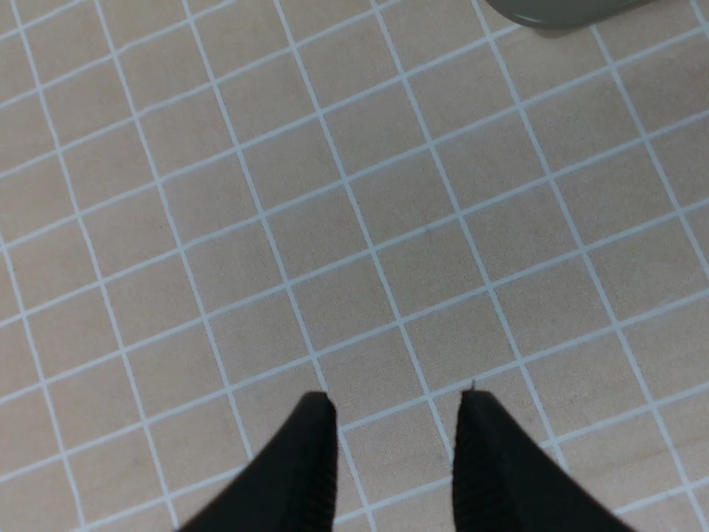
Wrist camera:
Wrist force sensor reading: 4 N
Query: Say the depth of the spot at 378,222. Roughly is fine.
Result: Roughly 340 mm from the viewpoint.
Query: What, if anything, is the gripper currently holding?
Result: Nothing
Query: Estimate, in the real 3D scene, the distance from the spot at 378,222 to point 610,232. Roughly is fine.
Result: I get 113 mm.
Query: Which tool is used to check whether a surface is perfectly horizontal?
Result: A spirit level
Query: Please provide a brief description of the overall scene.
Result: The camera looks down on a tan surface marked with a grid of pale lines. The tips of the gripper are visible along the bottom edge. Part of a smooth, rounded, grey-green object appears at the top edge, towards the right.
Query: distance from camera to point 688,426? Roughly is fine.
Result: Its depth is about 301 mm.
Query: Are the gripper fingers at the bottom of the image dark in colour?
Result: Yes, the gripper fingers are dark.
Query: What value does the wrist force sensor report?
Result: The wrist force sensor reports 4 N.
